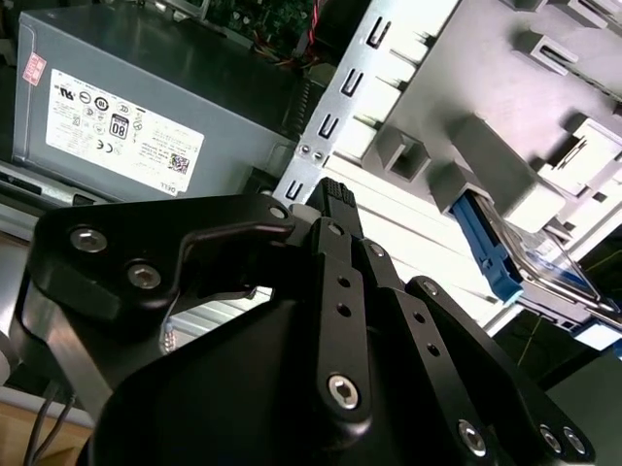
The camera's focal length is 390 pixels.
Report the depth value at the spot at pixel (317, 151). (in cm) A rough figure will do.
19 cm

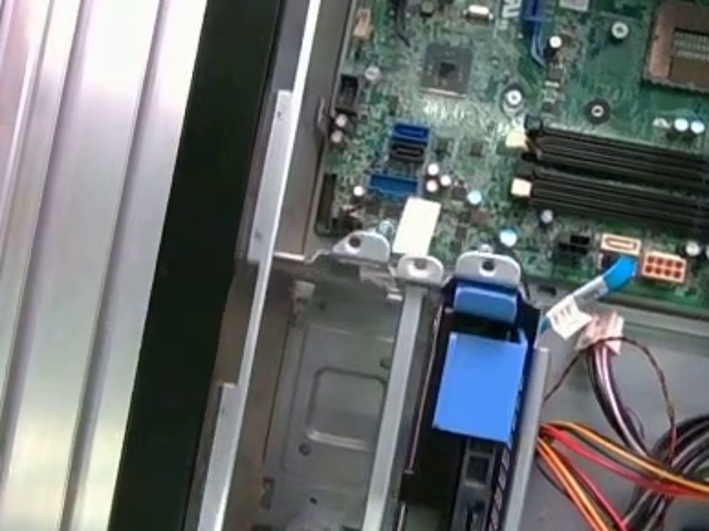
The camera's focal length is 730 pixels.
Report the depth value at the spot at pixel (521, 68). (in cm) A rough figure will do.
34 cm

